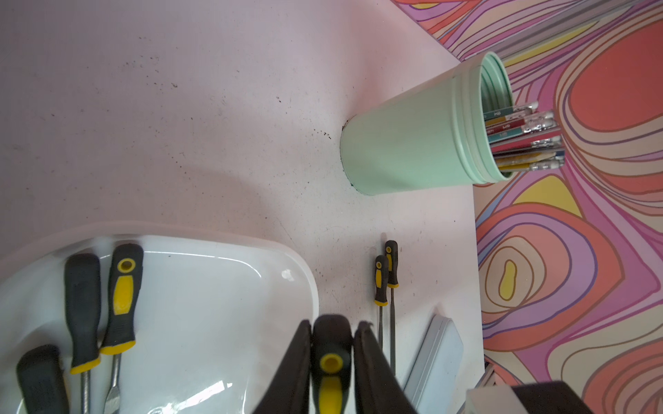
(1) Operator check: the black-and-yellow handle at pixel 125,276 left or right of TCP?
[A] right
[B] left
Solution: [B]
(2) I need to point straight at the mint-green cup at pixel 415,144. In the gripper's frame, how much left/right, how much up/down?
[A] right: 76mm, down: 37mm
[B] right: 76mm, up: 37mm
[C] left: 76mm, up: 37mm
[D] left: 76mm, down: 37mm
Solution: [B]
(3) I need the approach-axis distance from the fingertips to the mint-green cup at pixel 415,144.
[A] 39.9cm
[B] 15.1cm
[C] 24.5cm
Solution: [B]
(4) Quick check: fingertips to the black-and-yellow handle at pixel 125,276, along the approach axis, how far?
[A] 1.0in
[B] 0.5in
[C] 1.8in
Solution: [C]
